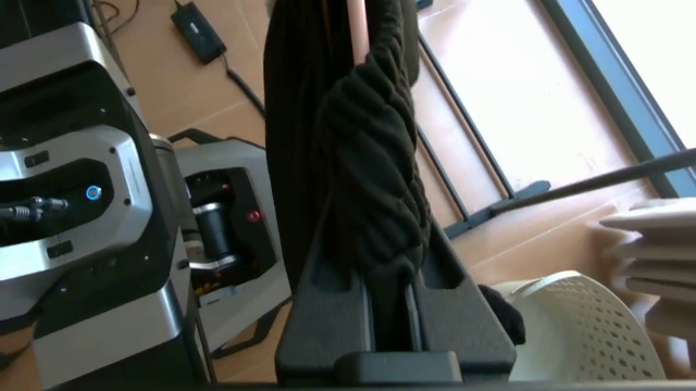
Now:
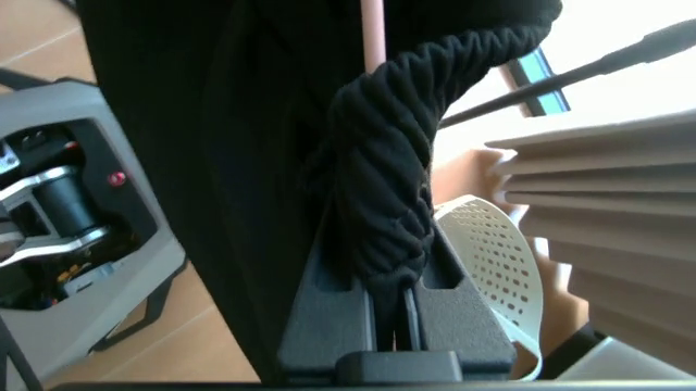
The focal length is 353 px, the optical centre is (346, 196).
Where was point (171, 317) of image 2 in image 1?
[269, 346]
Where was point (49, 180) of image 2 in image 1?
[206, 212]
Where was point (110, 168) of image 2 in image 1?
[250, 208]
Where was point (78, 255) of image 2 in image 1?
[213, 275]
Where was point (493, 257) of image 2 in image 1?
[605, 349]
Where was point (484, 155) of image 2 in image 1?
[600, 235]
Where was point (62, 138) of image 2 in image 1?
[221, 181]
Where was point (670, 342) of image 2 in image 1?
out of view
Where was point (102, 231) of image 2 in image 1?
[233, 258]
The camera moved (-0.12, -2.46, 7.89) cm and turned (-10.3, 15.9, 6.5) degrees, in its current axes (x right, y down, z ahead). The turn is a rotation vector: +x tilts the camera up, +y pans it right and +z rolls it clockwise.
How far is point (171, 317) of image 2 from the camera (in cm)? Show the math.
Match in image 1: (269, 346)
Lens distortion: small
With the camera's turn undone = (269, 346) rotated by (10.3, -15.9, -6.5) degrees = (181, 300)
Disparity in y = 300 - 317 = -17 px
Pixels from centre = 300 - 196 = 104 px
Depth = (focal length * move down - pixels from centre * move ahead) / disparity = (353 * (-2.46) - 104 * 7.89) / (-17) = (-868.38 - 820.56) / (-17) = -1688.94 / (-17) = 99.3 cm
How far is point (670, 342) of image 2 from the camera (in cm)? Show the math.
Match in image 1: out of view, so can't triangulate
Depth by eye ~ 86.8 cm
